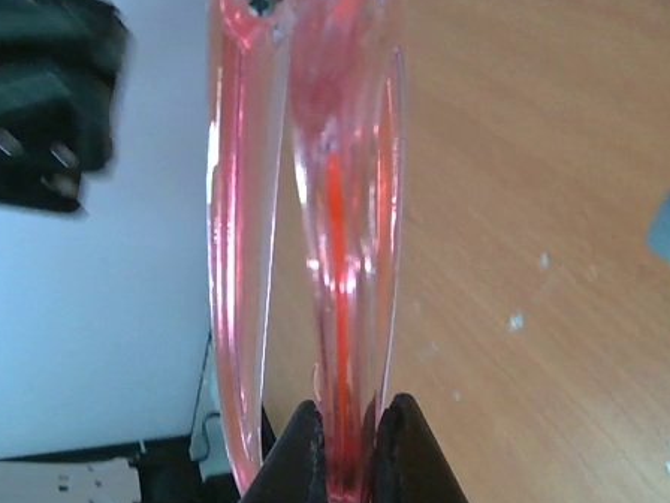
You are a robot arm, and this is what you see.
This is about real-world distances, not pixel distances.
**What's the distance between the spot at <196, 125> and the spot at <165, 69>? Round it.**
0.08 meters

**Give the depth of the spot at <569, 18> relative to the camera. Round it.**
0.28 meters

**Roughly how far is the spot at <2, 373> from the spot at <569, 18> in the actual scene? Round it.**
0.82 meters

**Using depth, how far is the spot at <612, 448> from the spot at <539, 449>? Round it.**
0.05 meters

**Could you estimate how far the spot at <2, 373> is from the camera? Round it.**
0.80 meters

